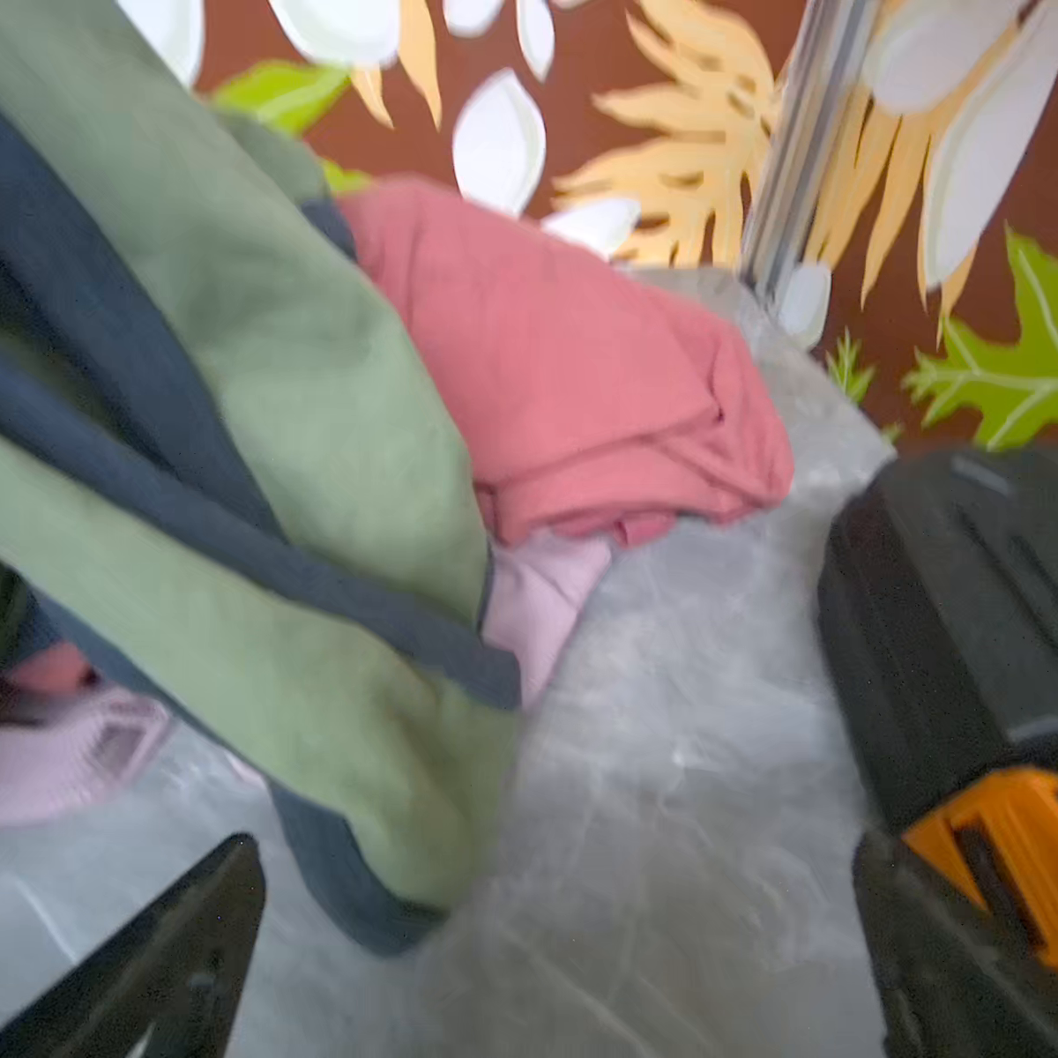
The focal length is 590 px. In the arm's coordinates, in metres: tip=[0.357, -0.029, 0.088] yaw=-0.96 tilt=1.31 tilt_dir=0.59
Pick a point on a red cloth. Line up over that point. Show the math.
Red cloth: pixel (599, 383)
Going straight down, the gripper lands at: (528, 994)
Gap right in the picture ≈ 0.021 m
Gap up in the picture ≈ 0.166 m
Picture right, in the arm's axes = (cos(yaw), sin(yaw)) = (cos(-0.96), sin(-0.96)) = (0.574, -0.819)
Picture up, in the arm's axes = (-sin(yaw), cos(yaw)) = (0.819, 0.574)
Move = gap right · picture right + gap up · picture up = 0.021 · (0.574, -0.819) + 0.166 · (0.819, 0.574) = (0.148, 0.078) m
Target = tip + move = (0.357, -0.029) + (0.148, 0.078) = (0.505, 0.049) m
Distance to move = √(0.148² + 0.078²) = 0.167 m
Already lined up (within 0.02 m)? 0.167 ≥ 0.02, so no
